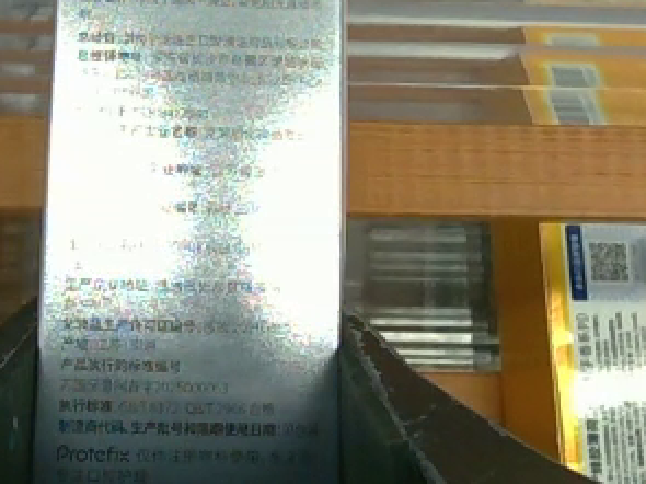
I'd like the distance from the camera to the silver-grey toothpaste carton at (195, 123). The camera is 118 mm from the silver-grey toothpaste carton at (195, 123).
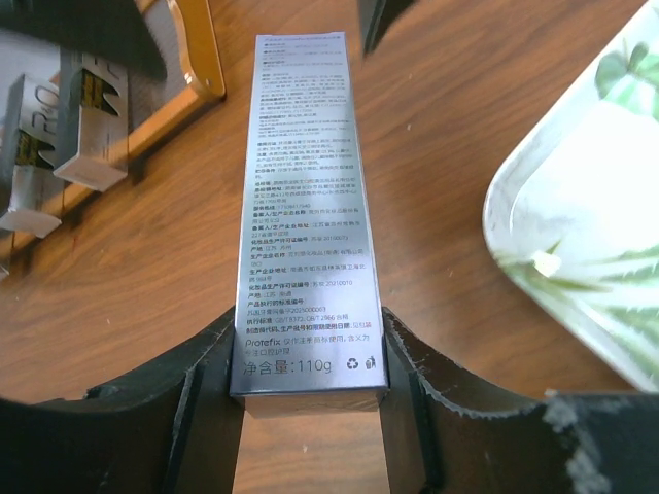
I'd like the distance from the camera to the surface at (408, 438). The camera is 80 mm from the surface at (408, 438).
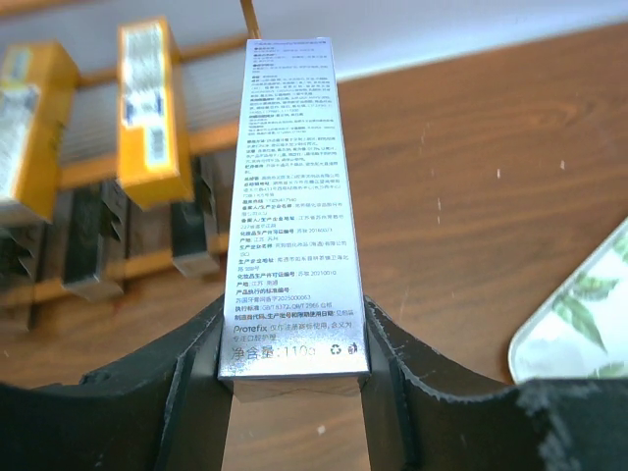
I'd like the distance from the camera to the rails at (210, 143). The camera is 358 mm from the rails at (210, 143).
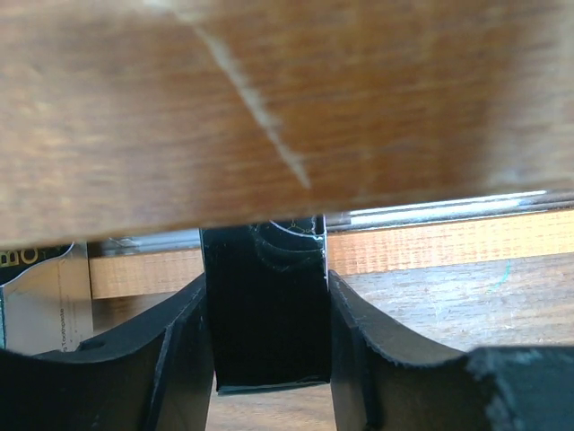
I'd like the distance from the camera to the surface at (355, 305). The camera is 101 mm from the surface at (355, 305).
